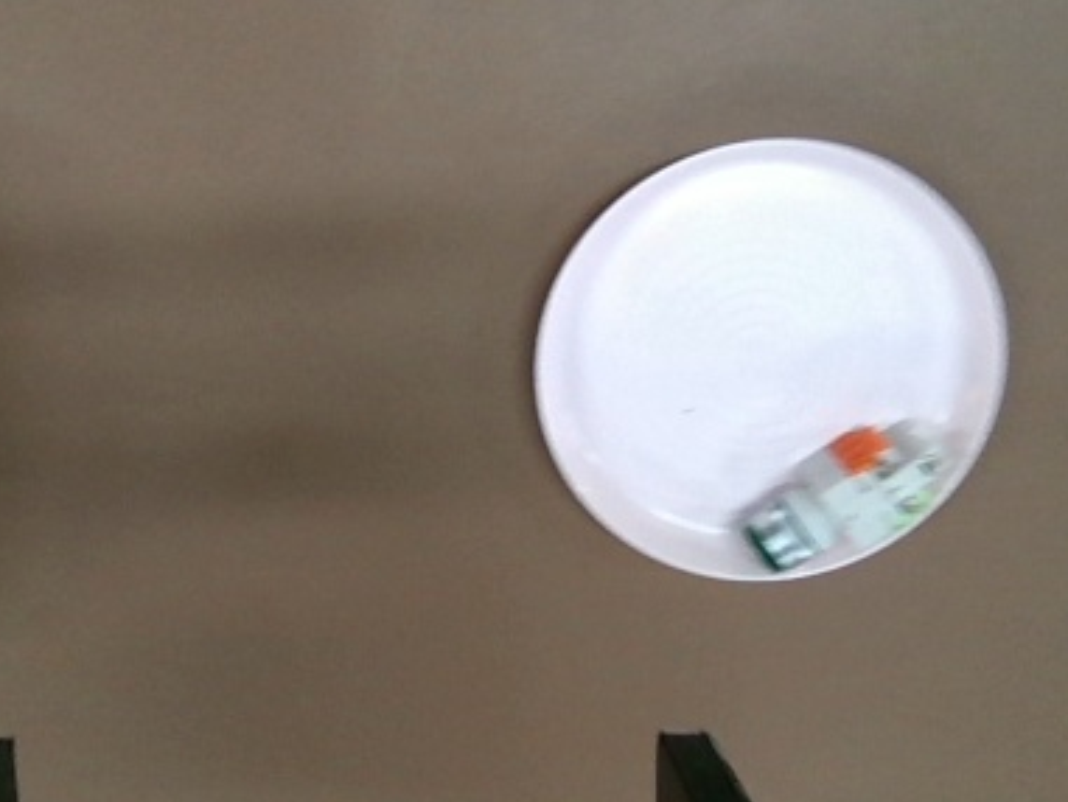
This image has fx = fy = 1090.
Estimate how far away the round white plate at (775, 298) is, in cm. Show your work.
Physical span ≈ 18.6 cm
Edges: (536, 360), (1004, 360)
Span in the image = 1004 - 536 = 468 px
Distance = focal length · physical span / span in the image = 1090 · 18.6 / 468 = 43.3 cm
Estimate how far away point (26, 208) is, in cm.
47.1
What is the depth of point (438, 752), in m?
0.514
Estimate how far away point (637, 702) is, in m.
0.498
